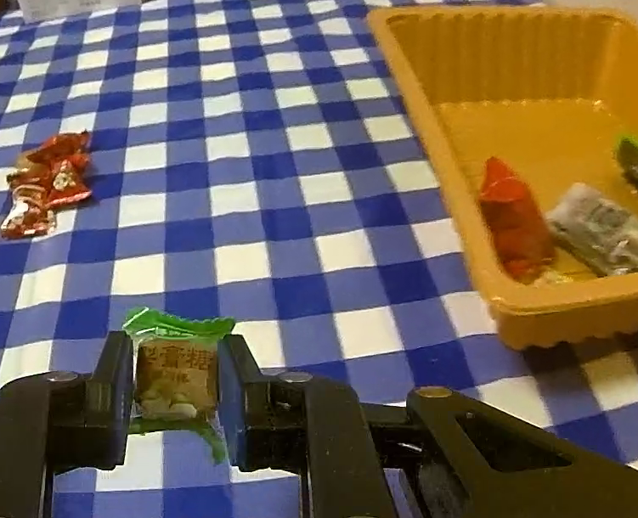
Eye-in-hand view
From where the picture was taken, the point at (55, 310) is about 30.2 centimetres away.
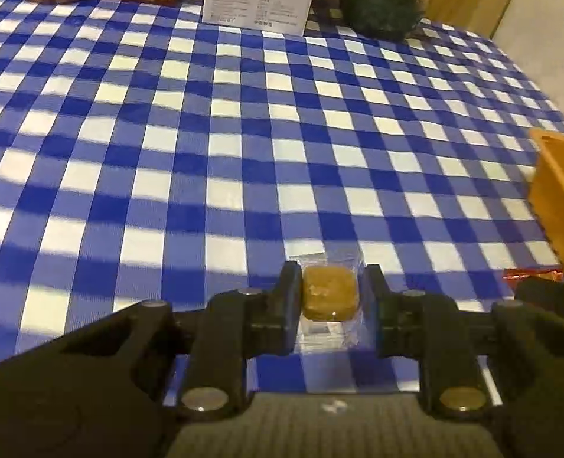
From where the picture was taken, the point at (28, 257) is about 24.2 centimetres away.
